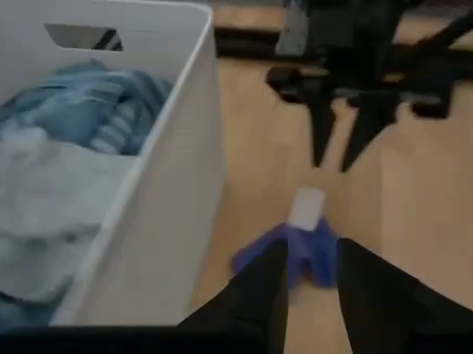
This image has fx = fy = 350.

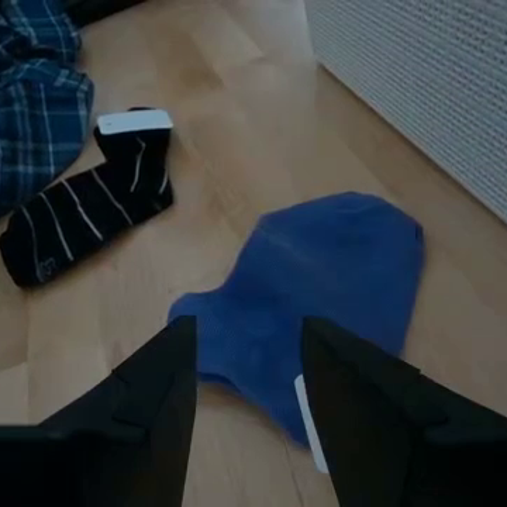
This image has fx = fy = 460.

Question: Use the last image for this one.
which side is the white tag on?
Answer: Left.

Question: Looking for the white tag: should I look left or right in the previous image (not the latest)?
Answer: Right.

